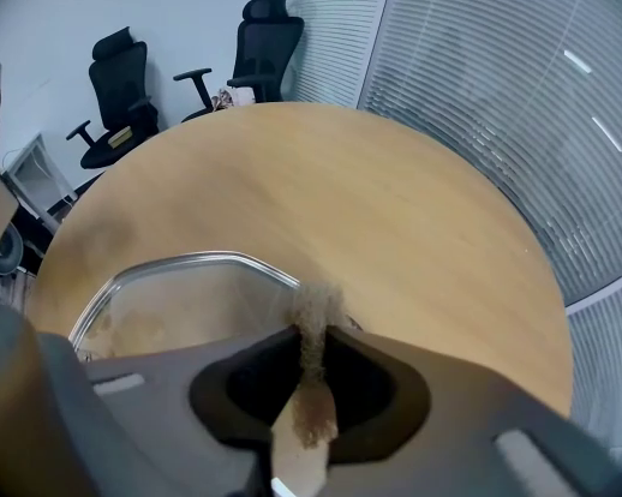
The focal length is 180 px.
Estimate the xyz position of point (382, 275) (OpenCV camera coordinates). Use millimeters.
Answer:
(72, 28, 175)

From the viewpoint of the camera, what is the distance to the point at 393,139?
350mm

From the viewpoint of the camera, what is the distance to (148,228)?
0.165m

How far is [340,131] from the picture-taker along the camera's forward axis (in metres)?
0.328

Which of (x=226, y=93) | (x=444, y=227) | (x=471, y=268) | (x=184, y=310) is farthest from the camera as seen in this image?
(x=226, y=93)

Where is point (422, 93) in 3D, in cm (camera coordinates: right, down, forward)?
(36.6, -50.9, 41.8)

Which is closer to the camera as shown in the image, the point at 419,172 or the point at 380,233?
the point at 380,233

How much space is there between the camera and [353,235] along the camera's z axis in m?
0.195

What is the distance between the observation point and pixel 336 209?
0.212 m

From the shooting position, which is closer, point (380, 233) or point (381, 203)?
point (380, 233)

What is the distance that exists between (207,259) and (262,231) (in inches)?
2.40

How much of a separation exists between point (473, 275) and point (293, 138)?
351 millimetres

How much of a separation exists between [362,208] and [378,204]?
0.028 m

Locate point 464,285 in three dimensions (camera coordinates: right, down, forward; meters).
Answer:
(0.186, 0.048, 0.181)

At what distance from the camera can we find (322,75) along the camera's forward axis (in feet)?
2.294

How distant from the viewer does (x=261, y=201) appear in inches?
8.03

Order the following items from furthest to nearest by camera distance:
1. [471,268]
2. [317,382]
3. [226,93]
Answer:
[226,93]
[471,268]
[317,382]

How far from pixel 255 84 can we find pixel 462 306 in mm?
985

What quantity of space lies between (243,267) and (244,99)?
115.7cm

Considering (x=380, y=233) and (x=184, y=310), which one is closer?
(x=184, y=310)

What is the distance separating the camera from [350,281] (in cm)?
16.7

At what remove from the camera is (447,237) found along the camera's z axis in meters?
0.216

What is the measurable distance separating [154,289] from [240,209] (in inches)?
4.70
